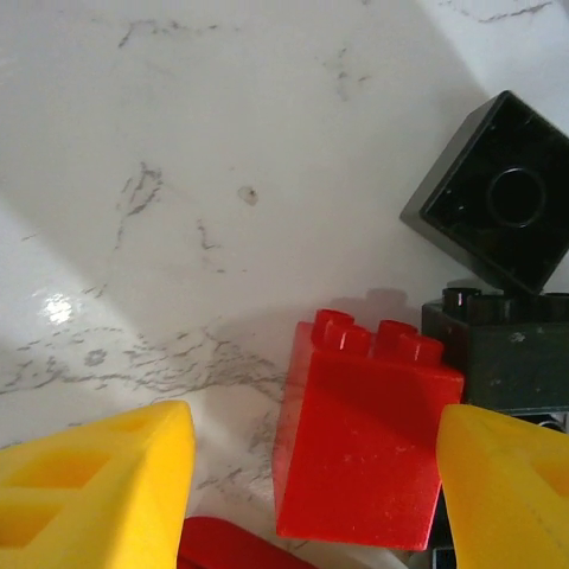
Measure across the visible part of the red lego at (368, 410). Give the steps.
Actual size ≈ 4.7 cm
Edge pixels: (344, 540), (386, 320)
Size in the image = √((386 − 344)² + (540 − 320)²) = 224 px
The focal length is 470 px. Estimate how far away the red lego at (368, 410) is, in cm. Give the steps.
Depth = focal length × actual size / size in the image = 470 × 4.7 / 224 = 9.9 cm
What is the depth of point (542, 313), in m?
0.10
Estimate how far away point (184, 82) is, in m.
0.11
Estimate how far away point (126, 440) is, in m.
0.07
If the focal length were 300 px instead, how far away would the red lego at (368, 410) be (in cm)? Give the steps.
Depth = focal length × actual size / size in the image = 300 × 4.7 / 224 = 6.3 cm
